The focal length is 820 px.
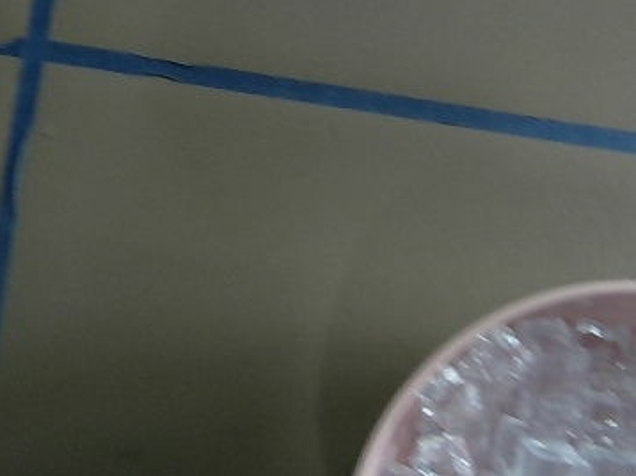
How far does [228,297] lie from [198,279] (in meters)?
0.02

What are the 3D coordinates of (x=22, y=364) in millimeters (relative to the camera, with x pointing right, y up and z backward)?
(-131, -56, -377)

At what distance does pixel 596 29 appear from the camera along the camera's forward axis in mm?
375

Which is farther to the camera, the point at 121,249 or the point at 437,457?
the point at 121,249

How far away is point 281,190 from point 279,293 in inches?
1.84

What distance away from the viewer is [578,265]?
0.38m

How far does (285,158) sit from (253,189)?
0.02 meters

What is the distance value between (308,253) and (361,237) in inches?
1.00

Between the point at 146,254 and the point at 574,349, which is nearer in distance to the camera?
the point at 574,349

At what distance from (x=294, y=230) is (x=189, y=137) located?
6.4 cm

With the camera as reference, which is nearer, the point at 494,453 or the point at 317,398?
the point at 494,453

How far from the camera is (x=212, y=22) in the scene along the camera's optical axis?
37.7 cm

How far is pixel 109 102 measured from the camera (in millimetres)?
377

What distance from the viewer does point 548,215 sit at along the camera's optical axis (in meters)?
0.38

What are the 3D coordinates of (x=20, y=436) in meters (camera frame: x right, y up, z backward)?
(-0.131, -0.087, -0.377)

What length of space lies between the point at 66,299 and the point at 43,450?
0.07 meters

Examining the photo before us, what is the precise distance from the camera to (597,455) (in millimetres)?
320

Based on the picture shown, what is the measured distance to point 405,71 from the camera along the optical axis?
376 millimetres

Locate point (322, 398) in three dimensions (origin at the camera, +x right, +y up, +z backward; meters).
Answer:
(0.002, -0.072, -0.375)

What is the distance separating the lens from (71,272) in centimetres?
37.7

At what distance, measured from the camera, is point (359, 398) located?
14.74 inches
